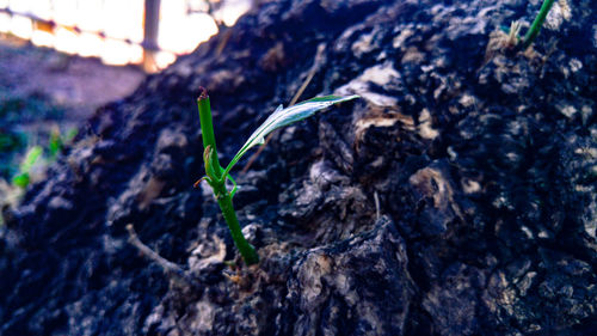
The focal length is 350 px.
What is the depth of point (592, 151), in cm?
9.2
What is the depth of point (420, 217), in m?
0.095
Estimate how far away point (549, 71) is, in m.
0.107
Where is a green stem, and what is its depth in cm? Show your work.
Position in the image: (221, 183)
Edge pixels: (202, 89), (247, 264)
Span in the image = √((247 − 202)² + (264 − 89)²) = 181 px
True span ≈ 4.1 cm
Depth = focal length × true span ÷ span in the image = 350 × 4.1 ÷ 181 = 7.9 cm
